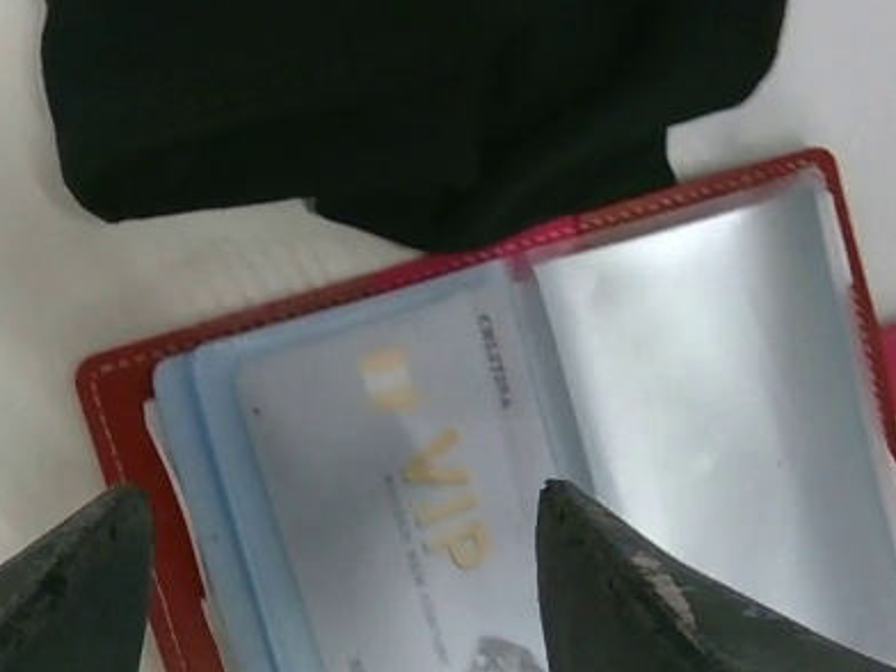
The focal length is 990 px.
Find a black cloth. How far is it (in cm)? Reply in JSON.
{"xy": [401, 26], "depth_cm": 16.7}
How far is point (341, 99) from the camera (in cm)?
16.7
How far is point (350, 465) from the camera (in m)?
0.186
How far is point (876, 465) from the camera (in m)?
0.207
